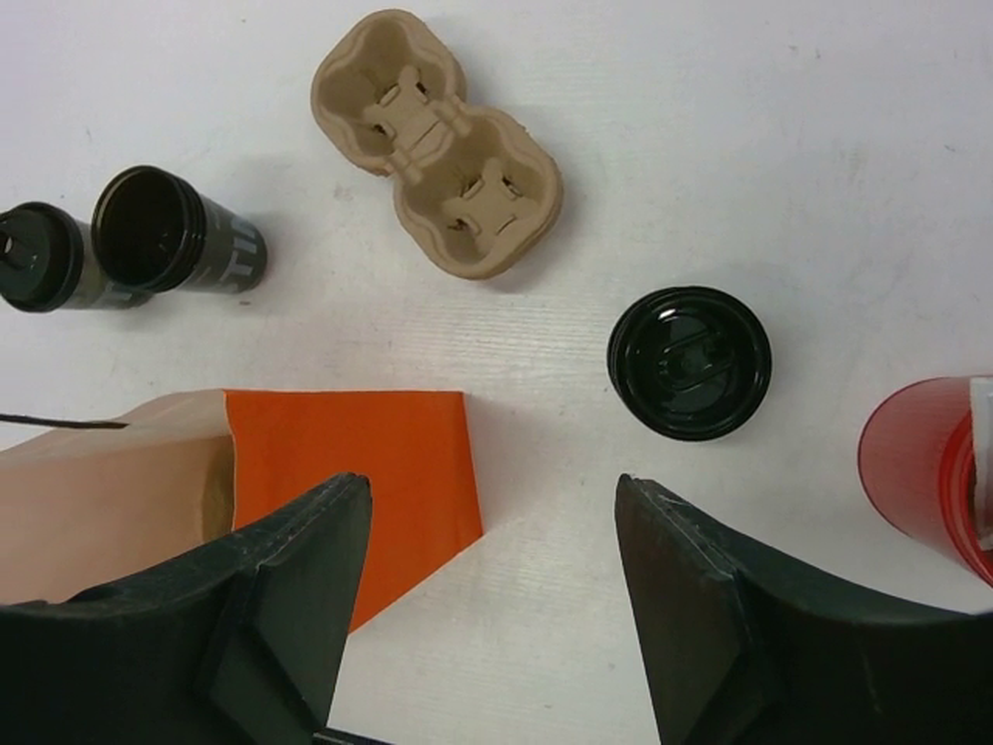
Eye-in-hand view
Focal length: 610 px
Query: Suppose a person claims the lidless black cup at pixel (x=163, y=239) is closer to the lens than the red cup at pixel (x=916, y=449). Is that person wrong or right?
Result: Wrong.
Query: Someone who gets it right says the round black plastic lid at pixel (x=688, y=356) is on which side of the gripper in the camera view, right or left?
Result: Right.
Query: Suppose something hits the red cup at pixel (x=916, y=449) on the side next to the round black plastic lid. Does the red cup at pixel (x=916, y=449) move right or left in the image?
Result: Right.
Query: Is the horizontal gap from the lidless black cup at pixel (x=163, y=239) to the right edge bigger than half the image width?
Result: Yes.
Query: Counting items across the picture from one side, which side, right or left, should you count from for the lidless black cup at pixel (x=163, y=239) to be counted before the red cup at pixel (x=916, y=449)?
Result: Left.
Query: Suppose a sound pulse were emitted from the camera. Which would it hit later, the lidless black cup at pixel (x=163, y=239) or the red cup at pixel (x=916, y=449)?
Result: The lidless black cup.
